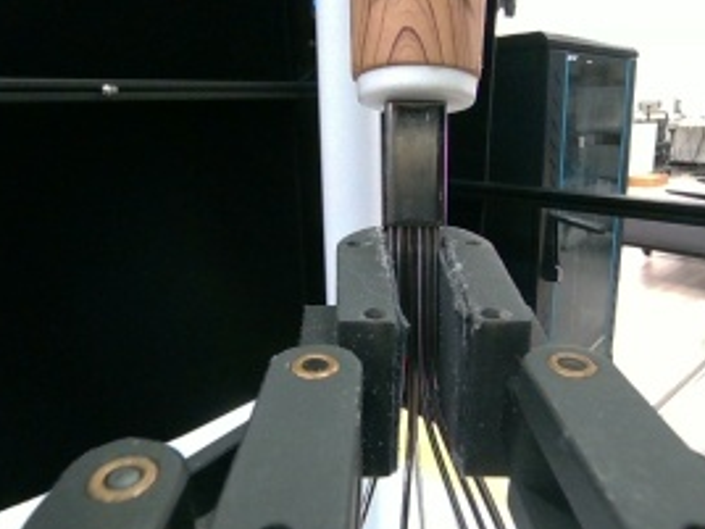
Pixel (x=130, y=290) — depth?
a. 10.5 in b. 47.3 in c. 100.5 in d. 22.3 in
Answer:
b. 47.3 in
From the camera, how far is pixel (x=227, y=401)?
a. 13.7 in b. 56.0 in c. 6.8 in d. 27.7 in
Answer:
b. 56.0 in
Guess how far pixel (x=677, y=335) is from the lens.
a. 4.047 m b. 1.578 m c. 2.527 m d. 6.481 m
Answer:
c. 2.527 m
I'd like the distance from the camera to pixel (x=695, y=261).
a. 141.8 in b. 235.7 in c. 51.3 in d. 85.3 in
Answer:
a. 141.8 in
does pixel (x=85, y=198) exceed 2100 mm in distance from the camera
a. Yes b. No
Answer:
b. No
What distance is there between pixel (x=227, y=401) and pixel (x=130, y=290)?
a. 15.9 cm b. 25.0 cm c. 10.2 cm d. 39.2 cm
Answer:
d. 39.2 cm
